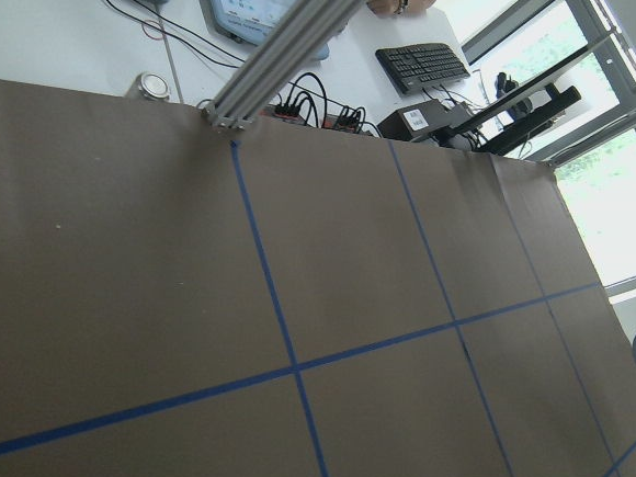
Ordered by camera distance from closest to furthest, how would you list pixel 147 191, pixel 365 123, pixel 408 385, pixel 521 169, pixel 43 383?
pixel 43 383, pixel 147 191, pixel 408 385, pixel 365 123, pixel 521 169

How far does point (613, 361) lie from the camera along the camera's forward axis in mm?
1315

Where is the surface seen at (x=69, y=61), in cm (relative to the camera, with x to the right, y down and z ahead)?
(-37.4, -26.6, 77.4)

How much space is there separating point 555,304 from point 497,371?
36.8 cm

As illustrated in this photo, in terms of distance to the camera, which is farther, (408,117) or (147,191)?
(408,117)

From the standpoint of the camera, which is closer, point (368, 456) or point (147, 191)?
point (147, 191)

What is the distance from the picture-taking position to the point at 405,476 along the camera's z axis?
2.338 ft

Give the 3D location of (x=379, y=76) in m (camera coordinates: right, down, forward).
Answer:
(0.156, -0.409, 1.288)

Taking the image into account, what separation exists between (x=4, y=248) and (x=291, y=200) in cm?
40.0

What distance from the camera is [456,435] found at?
81.5 cm

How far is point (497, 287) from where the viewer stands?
1.090 metres

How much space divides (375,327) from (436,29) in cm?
121.0

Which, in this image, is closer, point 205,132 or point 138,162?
point 138,162

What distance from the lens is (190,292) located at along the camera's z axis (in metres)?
0.619

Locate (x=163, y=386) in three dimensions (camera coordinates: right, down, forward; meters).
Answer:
(-0.168, 0.161, 0.553)

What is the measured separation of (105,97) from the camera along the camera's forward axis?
0.658 metres

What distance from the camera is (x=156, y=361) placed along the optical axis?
1.831 feet

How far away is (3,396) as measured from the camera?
458 millimetres

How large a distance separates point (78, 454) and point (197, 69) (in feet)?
2.267

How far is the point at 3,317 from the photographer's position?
0.484m

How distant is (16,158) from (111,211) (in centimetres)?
10.9

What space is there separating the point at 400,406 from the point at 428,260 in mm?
305

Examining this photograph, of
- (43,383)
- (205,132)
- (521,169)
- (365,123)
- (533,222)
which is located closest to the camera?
(43,383)
